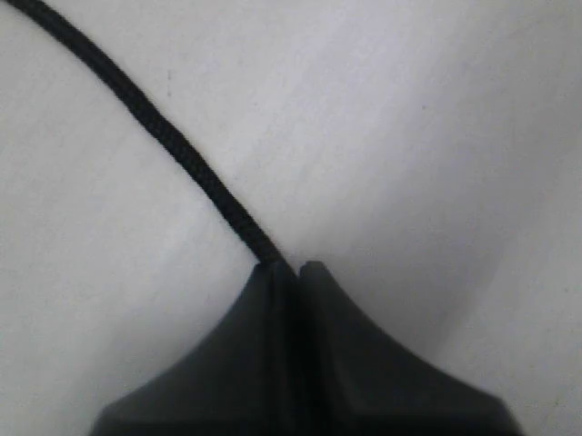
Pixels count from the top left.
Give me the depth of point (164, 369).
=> about 11.5 cm
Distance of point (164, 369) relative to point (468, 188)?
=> about 9.1 cm
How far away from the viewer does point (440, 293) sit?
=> about 11.4 cm
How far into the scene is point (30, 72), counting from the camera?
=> about 12.1 cm
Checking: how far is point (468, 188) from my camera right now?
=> about 11.6 cm
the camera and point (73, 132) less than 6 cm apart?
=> no
